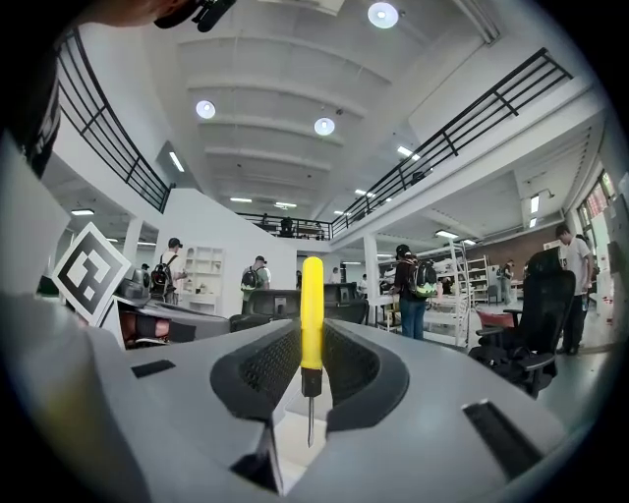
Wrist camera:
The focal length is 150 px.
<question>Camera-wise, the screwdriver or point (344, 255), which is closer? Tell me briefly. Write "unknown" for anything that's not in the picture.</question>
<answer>Closer: the screwdriver</answer>
